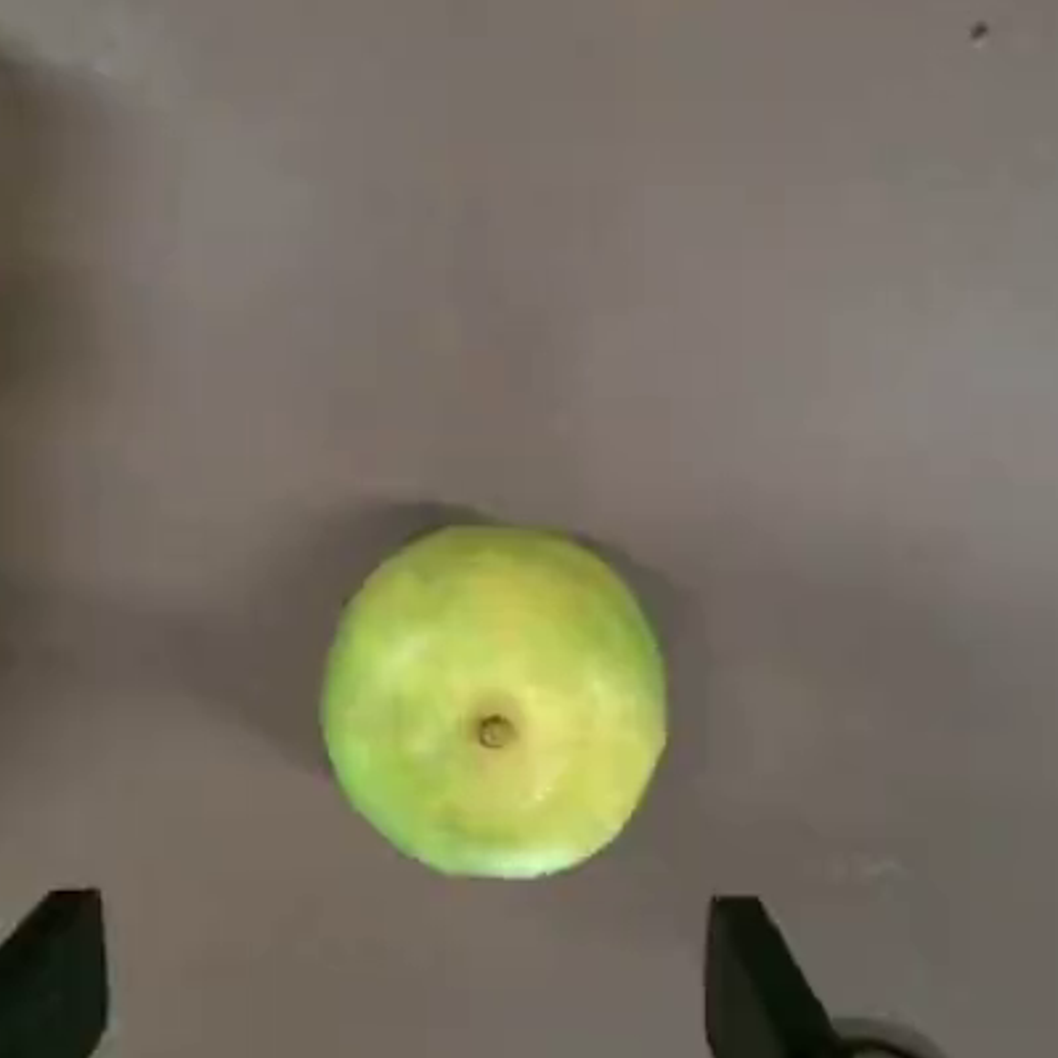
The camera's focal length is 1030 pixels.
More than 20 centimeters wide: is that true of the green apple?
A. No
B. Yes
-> A
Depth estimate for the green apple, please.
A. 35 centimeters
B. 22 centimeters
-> B
